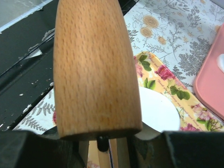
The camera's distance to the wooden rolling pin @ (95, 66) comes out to 2.6 in.
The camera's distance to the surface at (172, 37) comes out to 13.9 in.
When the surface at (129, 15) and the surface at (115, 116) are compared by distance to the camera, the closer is the surface at (115, 116).
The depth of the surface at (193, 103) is 10.7 in.
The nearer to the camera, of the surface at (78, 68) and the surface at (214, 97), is the surface at (78, 68).
